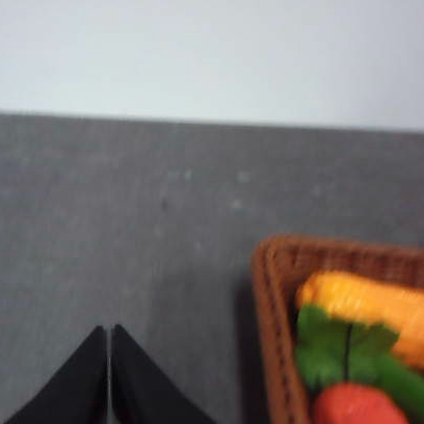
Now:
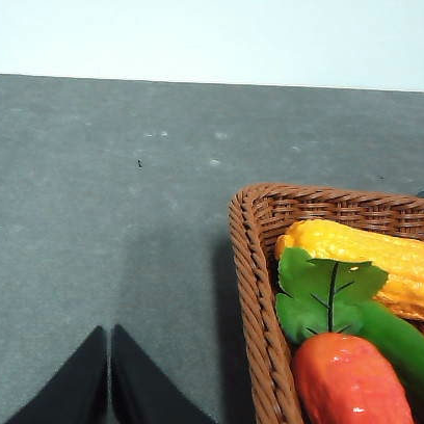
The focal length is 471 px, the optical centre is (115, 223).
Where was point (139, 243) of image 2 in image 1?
[165, 285]
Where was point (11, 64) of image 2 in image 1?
[43, 105]
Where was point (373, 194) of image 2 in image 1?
[389, 249]
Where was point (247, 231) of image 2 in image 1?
[269, 281]
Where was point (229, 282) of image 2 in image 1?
[251, 326]
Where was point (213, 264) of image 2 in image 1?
[236, 308]
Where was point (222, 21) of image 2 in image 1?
[245, 66]
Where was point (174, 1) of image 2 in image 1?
[198, 48]
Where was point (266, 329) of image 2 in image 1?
[286, 380]
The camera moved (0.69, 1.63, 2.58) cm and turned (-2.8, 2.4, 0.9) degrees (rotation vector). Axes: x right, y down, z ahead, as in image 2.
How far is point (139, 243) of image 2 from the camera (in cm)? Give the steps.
Match in image 1: (165, 285)
Lens distortion: small
Without the rotation = (165, 285) rotated by (2.8, -2.4, -0.9) degrees = (146, 261)
Shift in y = 261 − 243 = 18 px
Pixels from centre = 261 − 223 = 38 px
Depth = (focal length × move down − pixels from centre × move ahead) / shift = (471 × 1.63 − 38 × 2.58) / 18 = (767.73 − 98.04) / 18 = 669.69 / 18 = 37.2 cm
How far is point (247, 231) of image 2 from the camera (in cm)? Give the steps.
Match in image 1: (269, 281)
Lens distortion: small
Without the rotation = (269, 281) rotated by (2.8, -2.4, -0.9) degrees = (247, 255)
Shift in y = 255 − 231 = 24 px
Pixels from centre = 255 − 223 = 32 px
Depth = (focal length × move down − pixels from centre × move ahead) / shift = (471 × 1.63 − 32 × 2.58) / 24 = (767.73 − 82.56) / 24 = 685.17 / 24 = 28.5 cm
